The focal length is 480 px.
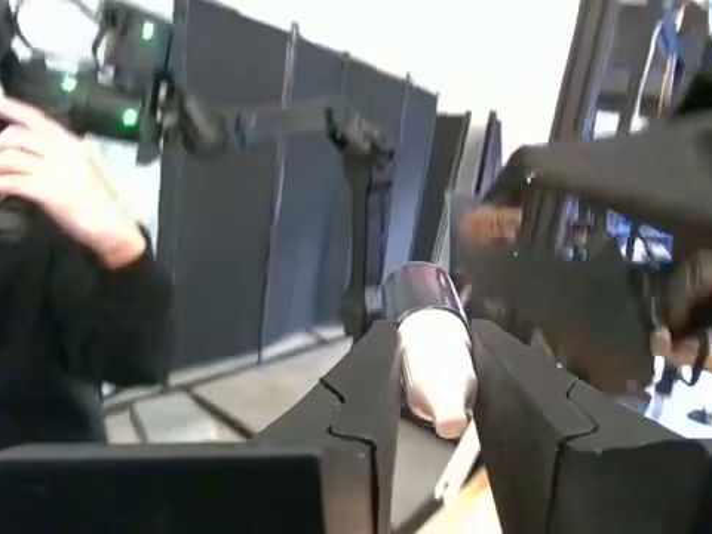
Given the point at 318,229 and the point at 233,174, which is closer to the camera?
the point at 233,174

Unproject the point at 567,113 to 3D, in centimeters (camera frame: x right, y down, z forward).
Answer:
(23.9, -17.3, 52.2)

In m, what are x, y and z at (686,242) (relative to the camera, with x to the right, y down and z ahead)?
(0.078, -0.006, 0.107)

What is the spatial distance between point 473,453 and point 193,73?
1.98 m

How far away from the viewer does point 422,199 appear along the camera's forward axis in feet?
11.79

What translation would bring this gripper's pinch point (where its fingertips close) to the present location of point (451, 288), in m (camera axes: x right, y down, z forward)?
(0.003, -0.013, 0.005)

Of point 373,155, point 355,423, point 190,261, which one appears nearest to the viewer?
point 355,423

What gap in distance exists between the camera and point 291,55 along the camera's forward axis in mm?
2425

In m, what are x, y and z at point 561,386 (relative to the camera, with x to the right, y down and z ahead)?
(0.031, 0.018, 0.071)

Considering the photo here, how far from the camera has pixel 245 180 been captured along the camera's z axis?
2410 millimetres

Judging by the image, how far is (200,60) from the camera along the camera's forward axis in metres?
2.08

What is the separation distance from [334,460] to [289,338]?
3051mm

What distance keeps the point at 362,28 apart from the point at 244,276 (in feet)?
5.10

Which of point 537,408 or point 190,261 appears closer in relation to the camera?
point 537,408

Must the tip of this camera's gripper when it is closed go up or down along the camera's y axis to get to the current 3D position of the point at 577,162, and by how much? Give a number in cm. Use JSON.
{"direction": "up", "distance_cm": 4.3}

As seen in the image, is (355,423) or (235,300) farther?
(235,300)

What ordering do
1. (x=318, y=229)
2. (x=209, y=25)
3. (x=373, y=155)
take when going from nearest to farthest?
(x=373, y=155)
(x=209, y=25)
(x=318, y=229)

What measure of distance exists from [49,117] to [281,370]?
253.9 cm

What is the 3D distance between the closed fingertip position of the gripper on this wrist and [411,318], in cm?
1.3

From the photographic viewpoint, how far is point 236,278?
2.56 metres

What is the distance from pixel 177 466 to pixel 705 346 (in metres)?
0.18

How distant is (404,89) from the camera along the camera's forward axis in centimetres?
314.5

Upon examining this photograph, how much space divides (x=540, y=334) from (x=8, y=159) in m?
0.43

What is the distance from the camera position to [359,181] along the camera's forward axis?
2.131ft

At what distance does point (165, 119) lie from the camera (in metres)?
0.48

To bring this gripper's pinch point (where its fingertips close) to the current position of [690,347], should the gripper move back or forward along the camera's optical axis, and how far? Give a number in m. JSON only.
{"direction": "forward", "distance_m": 0.047}

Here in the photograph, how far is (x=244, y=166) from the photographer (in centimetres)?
238.7
